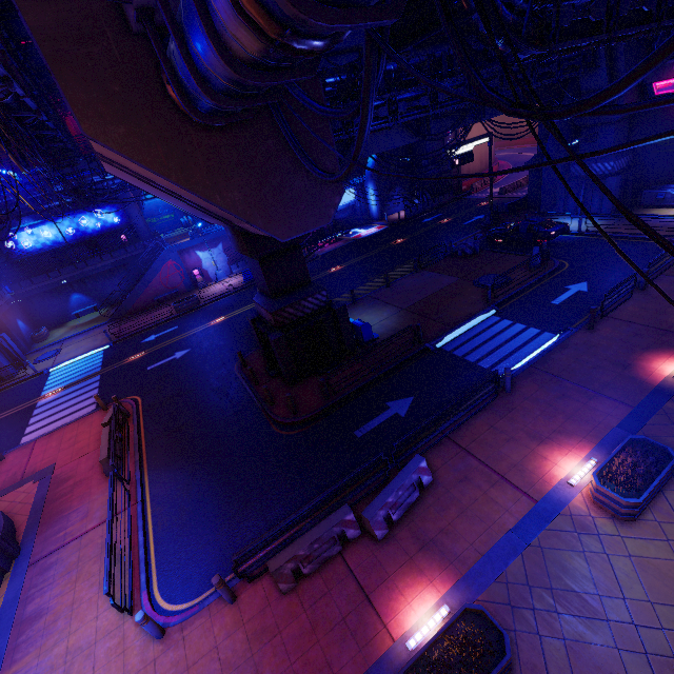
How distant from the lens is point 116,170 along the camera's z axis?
12250mm

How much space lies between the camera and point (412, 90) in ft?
50.1

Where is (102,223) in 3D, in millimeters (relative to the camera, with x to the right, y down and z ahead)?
(-27986, -13521, 40250)

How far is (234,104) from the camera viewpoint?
6.05 metres

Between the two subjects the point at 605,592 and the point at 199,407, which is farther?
the point at 199,407

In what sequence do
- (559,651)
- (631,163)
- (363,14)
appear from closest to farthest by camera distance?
(363,14)
(559,651)
(631,163)

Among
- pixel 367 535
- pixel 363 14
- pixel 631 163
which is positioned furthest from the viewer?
pixel 631 163

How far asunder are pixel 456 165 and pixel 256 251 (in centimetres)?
2015

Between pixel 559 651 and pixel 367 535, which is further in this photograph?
pixel 367 535

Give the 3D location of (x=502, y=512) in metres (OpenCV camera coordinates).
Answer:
(4.46, 4.72, 9.07)

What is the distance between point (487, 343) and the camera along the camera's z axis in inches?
623

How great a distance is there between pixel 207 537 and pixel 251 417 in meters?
5.38

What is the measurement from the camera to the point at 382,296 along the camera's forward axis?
74.4 feet

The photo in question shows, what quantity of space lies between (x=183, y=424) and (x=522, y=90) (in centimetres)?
1714

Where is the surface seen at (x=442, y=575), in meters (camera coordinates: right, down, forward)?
(2.56, 5.78, 8.16)

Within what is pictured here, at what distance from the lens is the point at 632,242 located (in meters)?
21.0

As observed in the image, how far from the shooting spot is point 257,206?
30.2ft

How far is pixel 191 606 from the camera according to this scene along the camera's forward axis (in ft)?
30.0

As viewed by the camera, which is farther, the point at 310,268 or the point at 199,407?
the point at 310,268

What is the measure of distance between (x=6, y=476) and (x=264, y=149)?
62.3 ft

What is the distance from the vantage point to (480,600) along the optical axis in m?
7.57

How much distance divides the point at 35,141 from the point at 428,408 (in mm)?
23542

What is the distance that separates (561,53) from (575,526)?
12.5 metres
